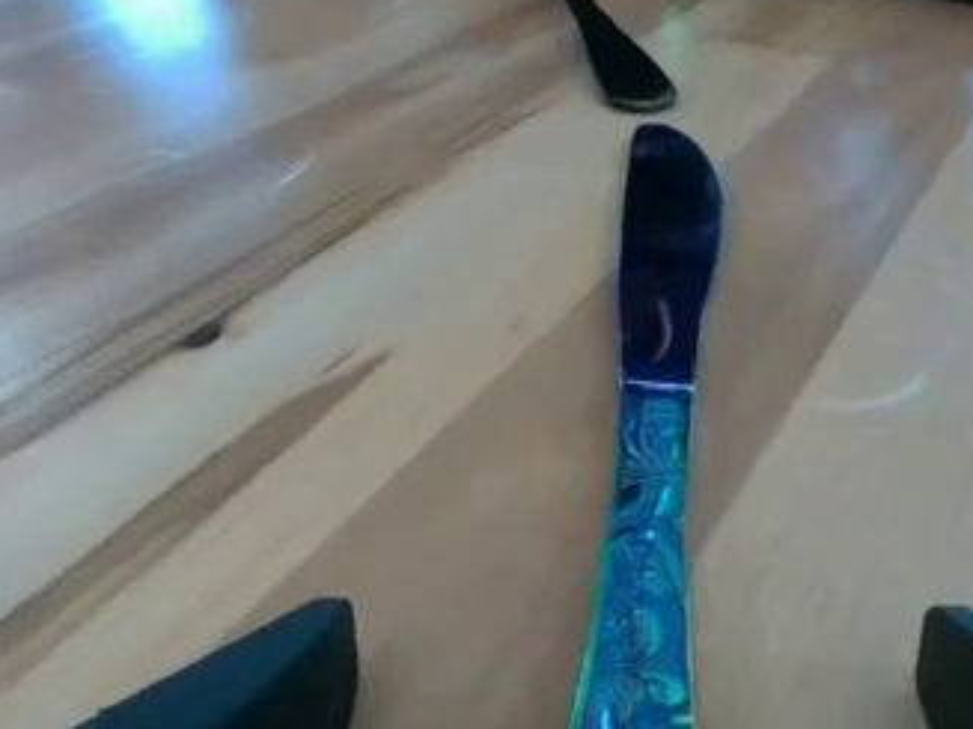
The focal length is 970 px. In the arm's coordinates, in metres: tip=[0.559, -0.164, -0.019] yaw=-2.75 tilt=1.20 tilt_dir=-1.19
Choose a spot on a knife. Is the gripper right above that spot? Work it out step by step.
Knife: pixel (638, 584)
Where the gripper would land: (615, 656)
Error right in the image ~ 0.003 m
Error up in the image ~ 0.008 m
Image right, in the arm's axes = (cos(yaw), sin(yaw)) = (cos(-2.75), sin(-2.75)) = (-0.924, -0.382)
Image up, in the arm's axes = (-sin(yaw), cos(yaw)) = (0.382, -0.924)
Move = error right * image right + error up * image up = 0.003 * (-0.924, -0.382) + 0.008 * (0.382, -0.924) = (0.000, -0.009) m
New position = tip + move = (0.559, -0.164) + (0.000, -0.009) = (0.559, -0.173) m
Length of the move = sqrt(0.000**2 + (-0.009)**2) = 0.009 m
Lined up (within 0.02 m)? 0.009 < 0.02, so yes
